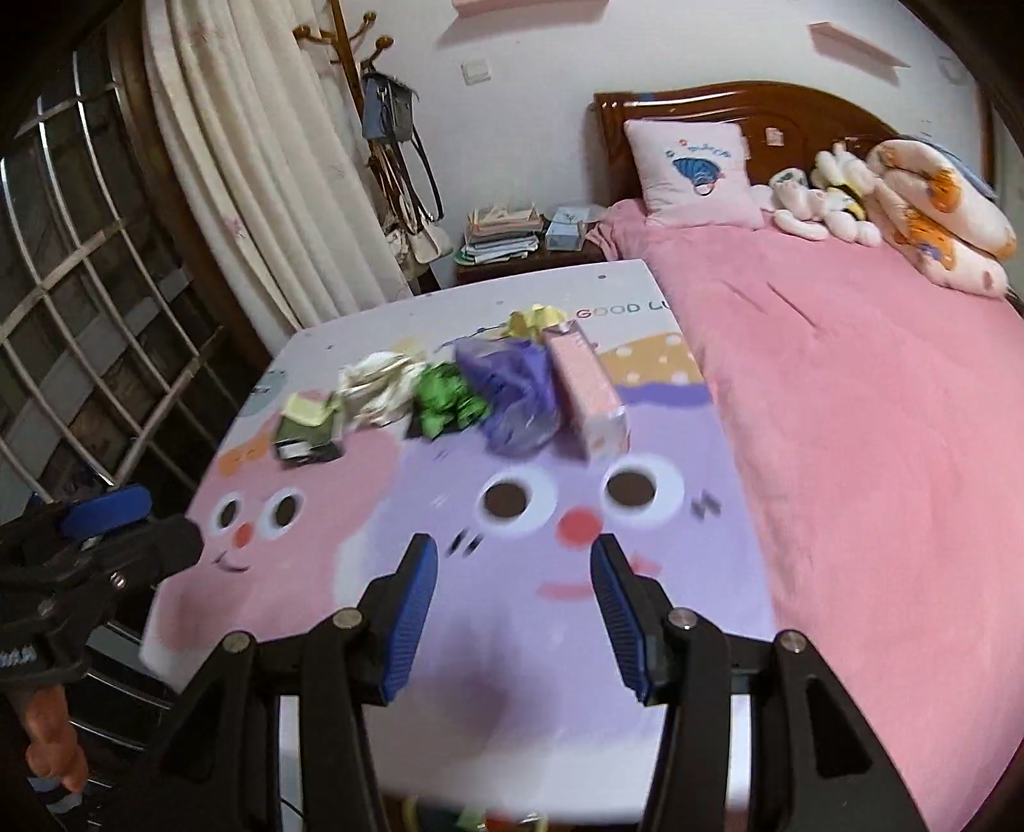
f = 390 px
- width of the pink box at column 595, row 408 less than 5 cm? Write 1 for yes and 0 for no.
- 1
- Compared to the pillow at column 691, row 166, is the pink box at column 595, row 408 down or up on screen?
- Down
